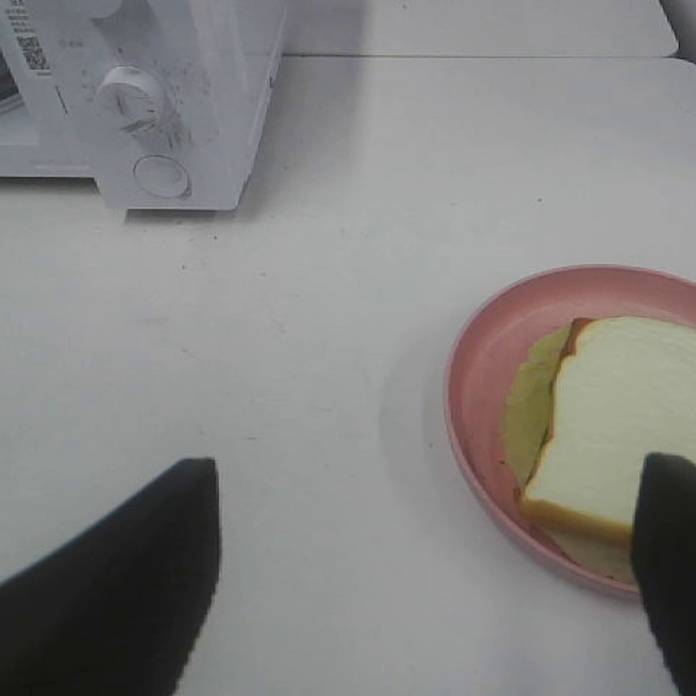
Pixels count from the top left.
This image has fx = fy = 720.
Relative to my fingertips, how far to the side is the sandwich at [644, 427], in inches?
Right: 4.5 inches.

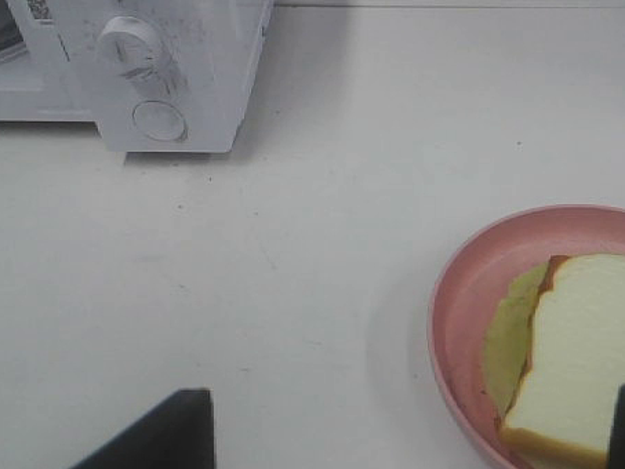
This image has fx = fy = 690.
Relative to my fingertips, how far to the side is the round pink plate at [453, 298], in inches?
Right: 1.3 inches.

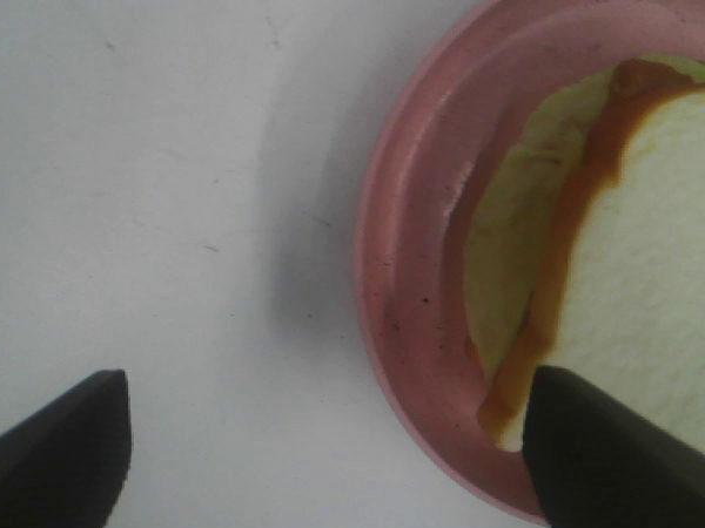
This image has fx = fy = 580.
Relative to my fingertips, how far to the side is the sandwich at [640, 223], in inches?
Right: 4.0 inches.

